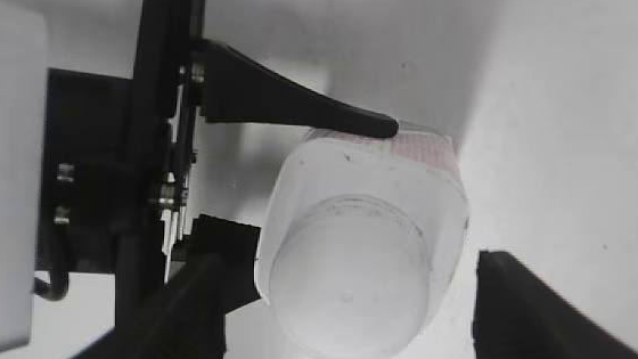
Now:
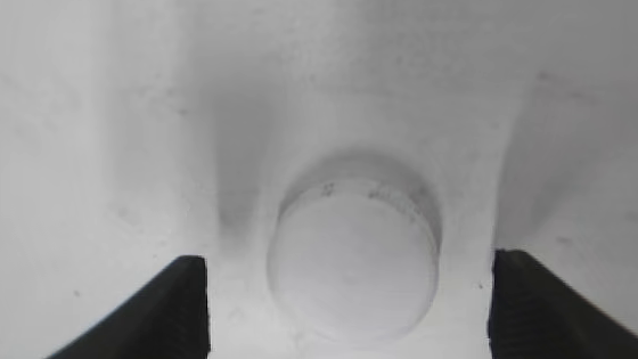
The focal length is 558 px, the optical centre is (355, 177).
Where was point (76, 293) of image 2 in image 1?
[606, 260]
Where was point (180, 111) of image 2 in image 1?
out of view
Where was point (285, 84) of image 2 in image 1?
out of view
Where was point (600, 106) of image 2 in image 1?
out of view
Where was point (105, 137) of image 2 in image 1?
out of view
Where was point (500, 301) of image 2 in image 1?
on the gripper
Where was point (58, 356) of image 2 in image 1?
on the gripper
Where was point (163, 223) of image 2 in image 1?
out of view
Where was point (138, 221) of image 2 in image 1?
out of view
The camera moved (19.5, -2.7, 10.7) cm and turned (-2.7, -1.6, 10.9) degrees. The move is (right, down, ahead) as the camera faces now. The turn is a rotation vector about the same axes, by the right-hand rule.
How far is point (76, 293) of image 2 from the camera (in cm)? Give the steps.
Same point in image 1: (606, 260)
Lens distortion: small
Corrected for the turn = (606, 260) rotated by (2.7, 1.6, -10.9) degrees = (633, 184)
Shift in x = 633 − 76 = 557 px
Pixels from centre = 633 − 355 = 278 px
Depth = (focal length × move right − pixels from centre × move ahead) / shift = (558 × 19.5 − 278 × 10.7) / 557 = (10881 − 2974.6) / 557 = 7906.4 / 557 = 14.2 cm
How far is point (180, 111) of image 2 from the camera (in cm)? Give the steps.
Same point in image 1: out of view, so can't triangulate
Depth by eye ≈ 12.3 cm
